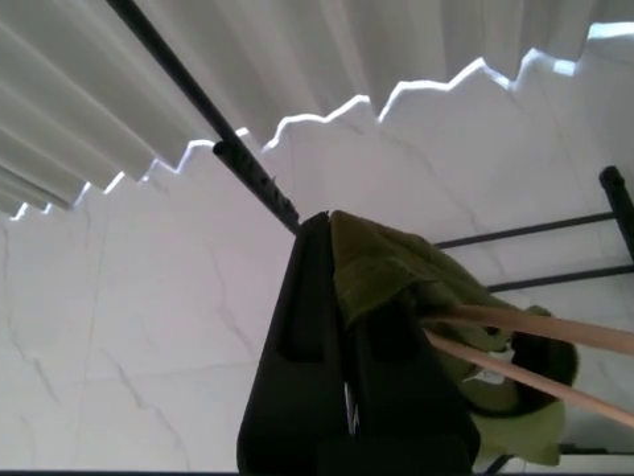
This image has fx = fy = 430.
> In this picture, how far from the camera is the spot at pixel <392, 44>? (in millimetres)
1252mm.
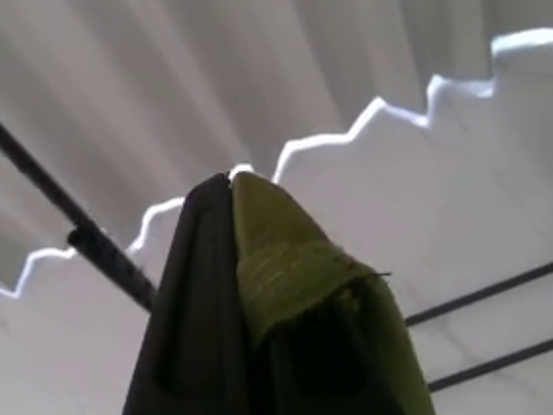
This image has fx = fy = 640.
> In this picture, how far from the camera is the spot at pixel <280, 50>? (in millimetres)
1439mm.
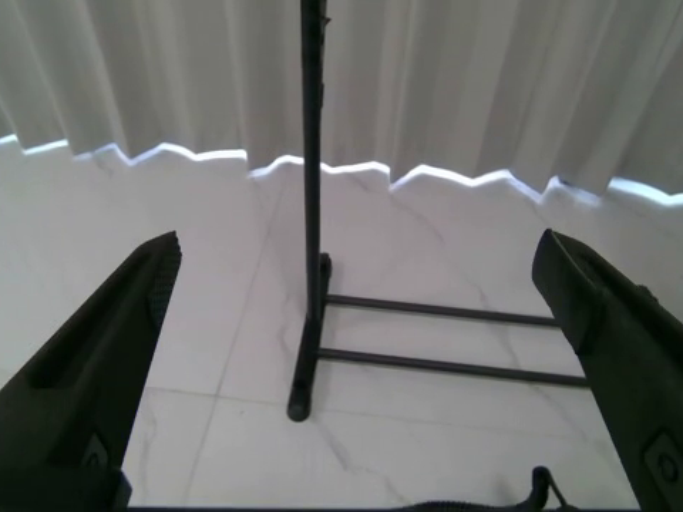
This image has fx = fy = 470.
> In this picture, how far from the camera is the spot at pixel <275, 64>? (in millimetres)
1227mm.
